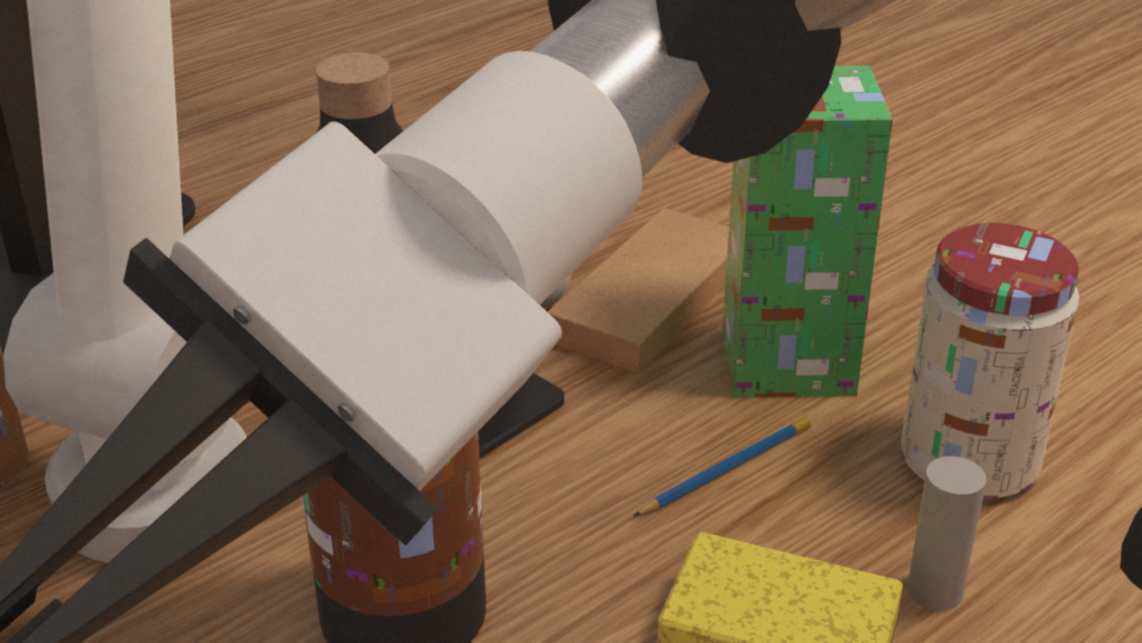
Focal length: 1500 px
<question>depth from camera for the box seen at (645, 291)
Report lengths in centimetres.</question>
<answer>Approximately 100.2cm.</answer>
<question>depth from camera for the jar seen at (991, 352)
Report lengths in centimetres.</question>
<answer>Approximately 80.1cm.</answer>
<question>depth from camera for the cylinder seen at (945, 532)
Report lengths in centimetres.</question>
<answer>Approximately 76.1cm.</answer>
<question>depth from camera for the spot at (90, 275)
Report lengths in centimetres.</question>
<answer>Approximately 75.1cm.</answer>
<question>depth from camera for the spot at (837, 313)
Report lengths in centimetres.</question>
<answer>Approximately 90.9cm.</answer>
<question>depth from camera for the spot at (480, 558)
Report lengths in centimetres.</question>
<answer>Approximately 76.1cm.</answer>
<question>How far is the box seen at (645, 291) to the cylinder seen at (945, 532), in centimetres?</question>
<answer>That's roughly 30.6cm.</answer>
